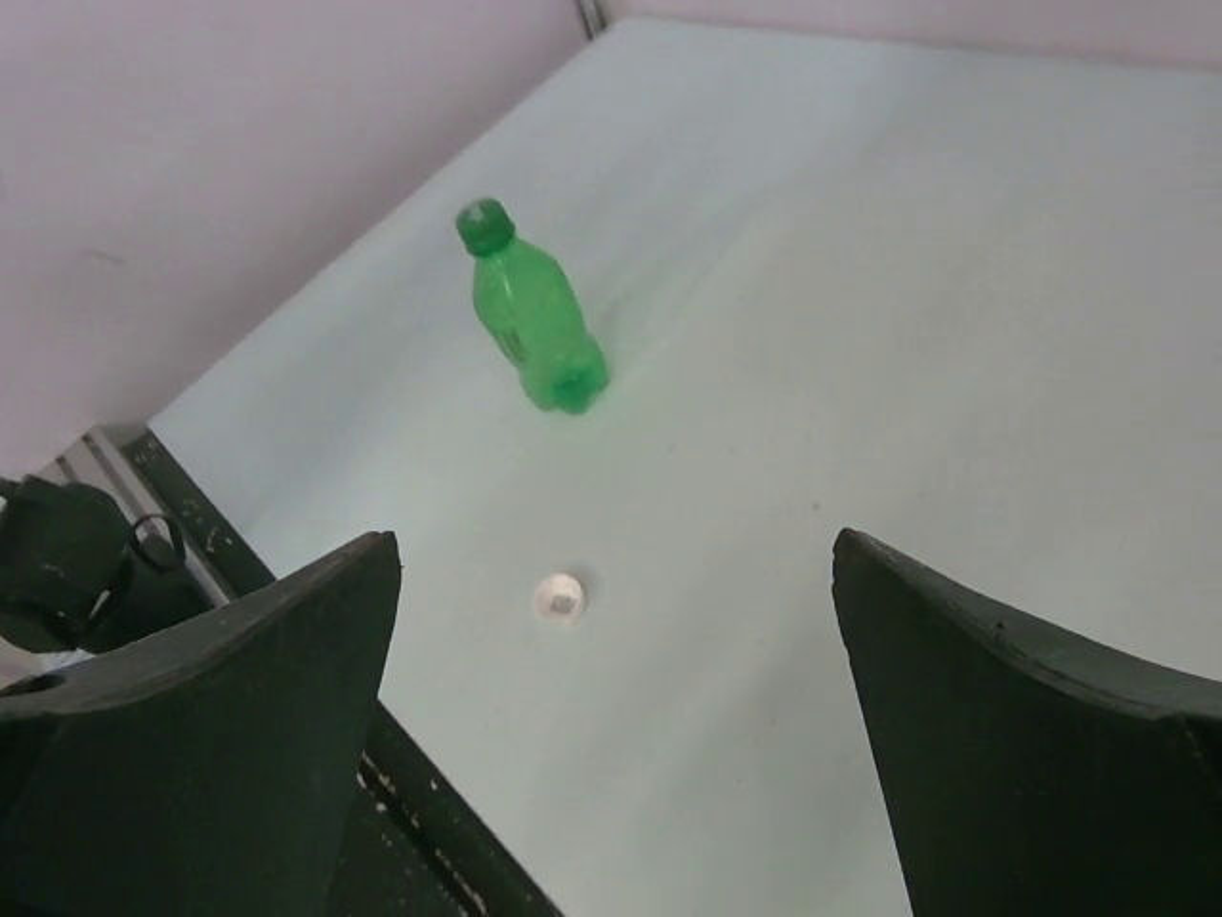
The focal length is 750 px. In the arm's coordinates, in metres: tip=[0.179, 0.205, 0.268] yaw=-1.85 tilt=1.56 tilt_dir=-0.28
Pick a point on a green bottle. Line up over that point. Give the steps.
Green bottle: at (527, 310)
Spot straight below the gripper: (800, 829)
Error right in the picture ≈ -0.106 m
Error up in the picture ≈ 0.275 m
Picture right, in the arm's axes = (cos(yaw), sin(yaw)) = (cos(-1.85), sin(-1.85)) = (-0.276, -0.961)
Picture up, in the arm's axes = (-sin(yaw), cos(yaw)) = (0.961, -0.276)
Move = error right × picture right + error up × picture up = -0.106 × (-0.276, -0.961) + 0.275 × (0.961, -0.276) = (0.294, 0.026) m
New position = tip + move = (0.179, 0.205) + (0.294, 0.026) = (0.473, 0.231) m
Length of the move = √(0.294² + 0.026²) = 0.295 m
Already lined up (within 0.02 m)? 0.295 ≥ 0.02, so no
